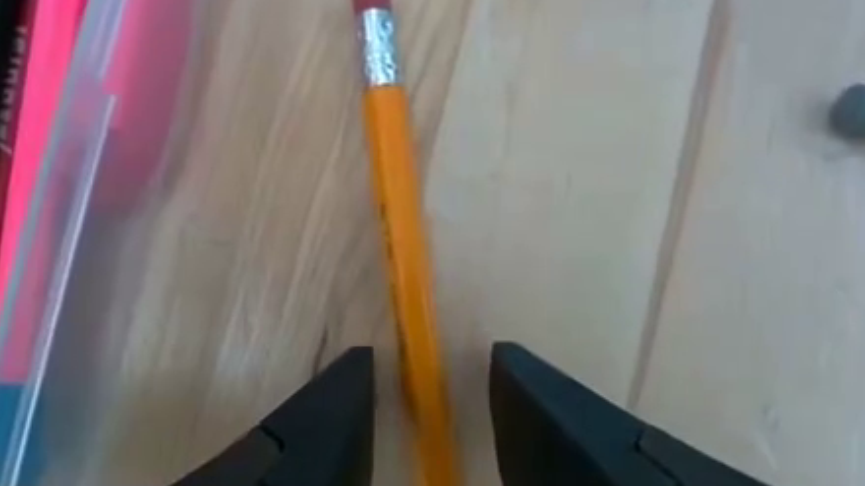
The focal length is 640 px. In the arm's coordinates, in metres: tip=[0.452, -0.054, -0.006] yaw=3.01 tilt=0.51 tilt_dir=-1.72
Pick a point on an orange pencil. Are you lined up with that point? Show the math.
Orange pencil: at (403, 243)
Spot straight below the gripper: (437, 377)
Gap right in the image ≈ -0.006 m
Gap up in the image ≈ 0.021 m
Image right, in the arm's axes = (cos(yaw), sin(yaw)) = (cos(3.01), sin(3.01)) = (-0.991, 0.131)
Image up, in the arm's axes = (-sin(yaw), cos(yaw)) = (-0.131, -0.991)
Move = gap right × image right + gap up × image up = -0.006 × (-0.991, 0.131) + 0.021 × (-0.131, -0.991) = (0.003, -0.022) m
Target = tip + move = (0.452, -0.054) + (0.003, -0.022) = (0.455, -0.076) m
Distance to move = √(0.003² + (-0.022)²) = 0.022 m
Lined up (within 0.02 m)? 0.022 ≥ 0.02, so no
